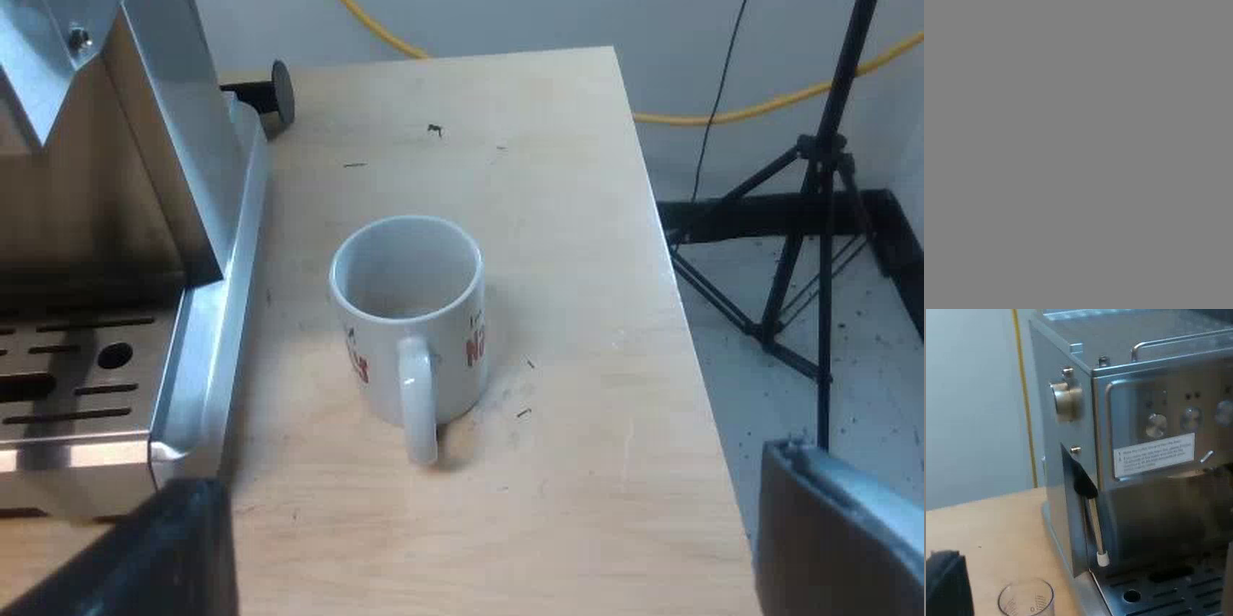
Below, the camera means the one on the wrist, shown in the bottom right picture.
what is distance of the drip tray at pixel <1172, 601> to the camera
48.7 cm.
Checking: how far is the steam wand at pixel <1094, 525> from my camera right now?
49.1 cm.
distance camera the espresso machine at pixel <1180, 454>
37.3 cm.
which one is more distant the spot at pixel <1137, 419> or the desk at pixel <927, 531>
The desk at pixel <927, 531>.
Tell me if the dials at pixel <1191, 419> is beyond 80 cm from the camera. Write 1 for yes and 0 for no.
0
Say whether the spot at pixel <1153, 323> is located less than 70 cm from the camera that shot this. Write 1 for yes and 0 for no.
1
